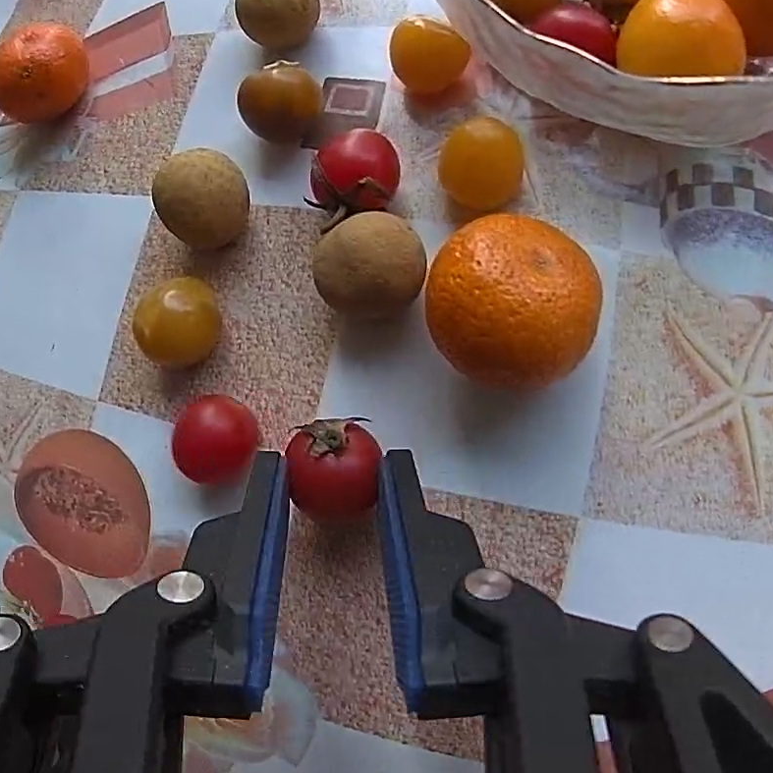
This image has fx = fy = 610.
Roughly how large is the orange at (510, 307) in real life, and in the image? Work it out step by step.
True size ≈ 3.5 cm
Edges: (489, 384), (536, 219)
Size in the image = √((536 - 489)² + (384 - 219)²) = 172 px
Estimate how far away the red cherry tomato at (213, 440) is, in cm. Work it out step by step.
True size ≈ 2.2 cm
Edges: (193, 481), (234, 399)
Size in the image = √((234 - 193)² + (481 - 399)²) = 92 px
Distance = focal length · true size / size in the image = 610 · 2.2 / 92 = 14.6 cm
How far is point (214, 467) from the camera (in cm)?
13.8
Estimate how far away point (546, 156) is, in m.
0.15
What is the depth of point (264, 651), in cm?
7.3
